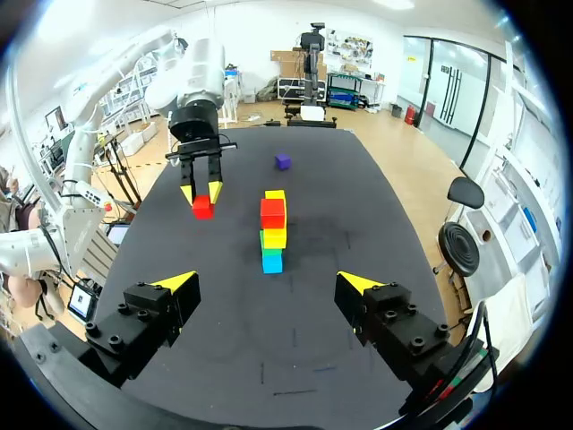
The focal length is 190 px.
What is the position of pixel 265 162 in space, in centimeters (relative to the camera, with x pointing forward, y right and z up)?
(52.8, -2.5, 13.1)

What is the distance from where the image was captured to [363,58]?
2980 millimetres

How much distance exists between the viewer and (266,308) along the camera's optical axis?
0.845 ft

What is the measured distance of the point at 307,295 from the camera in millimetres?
272

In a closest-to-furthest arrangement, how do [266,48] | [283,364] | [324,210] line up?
[283,364], [324,210], [266,48]

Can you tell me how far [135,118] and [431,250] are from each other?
19.655 feet

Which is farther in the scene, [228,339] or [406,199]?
[406,199]

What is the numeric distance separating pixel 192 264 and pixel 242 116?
3195mm

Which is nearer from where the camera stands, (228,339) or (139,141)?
(228,339)

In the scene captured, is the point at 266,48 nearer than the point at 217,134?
No

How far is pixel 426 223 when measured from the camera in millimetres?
1313

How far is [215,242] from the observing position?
34.3cm

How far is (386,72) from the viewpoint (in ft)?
10.270

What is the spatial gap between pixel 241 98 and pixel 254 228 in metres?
4.086

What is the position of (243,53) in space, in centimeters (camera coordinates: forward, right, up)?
(300.2, -65.0, 332.2)

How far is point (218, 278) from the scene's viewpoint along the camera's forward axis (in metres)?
0.292

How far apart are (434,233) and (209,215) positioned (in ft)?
5.925

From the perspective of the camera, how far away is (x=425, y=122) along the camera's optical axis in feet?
9.487

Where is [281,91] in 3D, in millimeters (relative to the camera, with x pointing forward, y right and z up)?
(3239, 141, 2311)

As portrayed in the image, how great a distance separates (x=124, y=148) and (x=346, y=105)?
418.0 centimetres

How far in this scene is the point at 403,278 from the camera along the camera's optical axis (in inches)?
10.79

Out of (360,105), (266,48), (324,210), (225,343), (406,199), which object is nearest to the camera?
(225,343)

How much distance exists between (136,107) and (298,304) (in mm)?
5305
